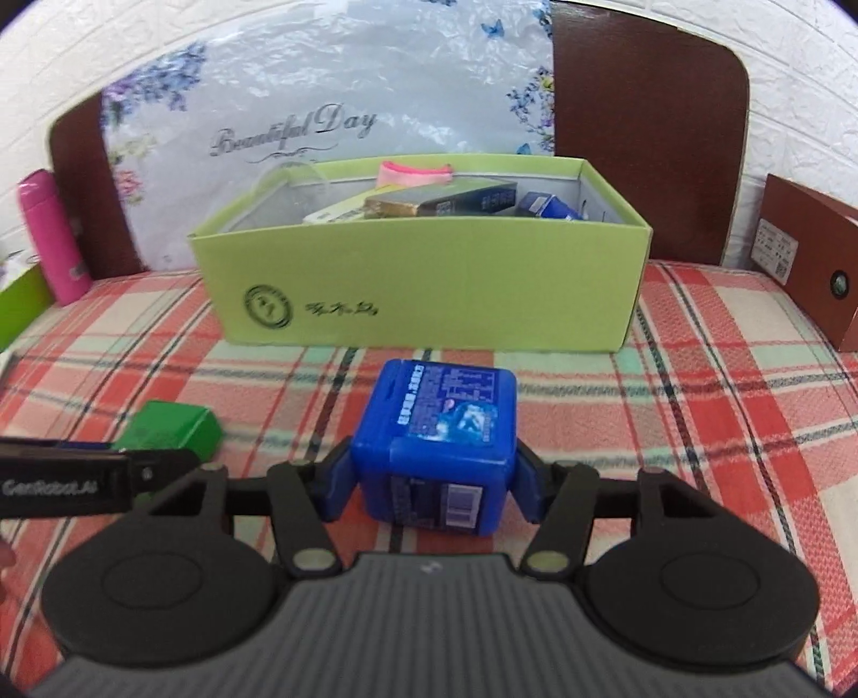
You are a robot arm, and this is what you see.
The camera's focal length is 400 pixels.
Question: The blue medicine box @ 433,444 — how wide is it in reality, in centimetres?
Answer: 5.0 centimetres.

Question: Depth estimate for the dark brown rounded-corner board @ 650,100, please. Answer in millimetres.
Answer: 262 millimetres.

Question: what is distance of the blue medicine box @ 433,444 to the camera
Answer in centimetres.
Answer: 11.7 centimetres.

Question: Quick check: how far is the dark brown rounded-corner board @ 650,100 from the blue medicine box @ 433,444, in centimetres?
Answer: 34.7 centimetres.

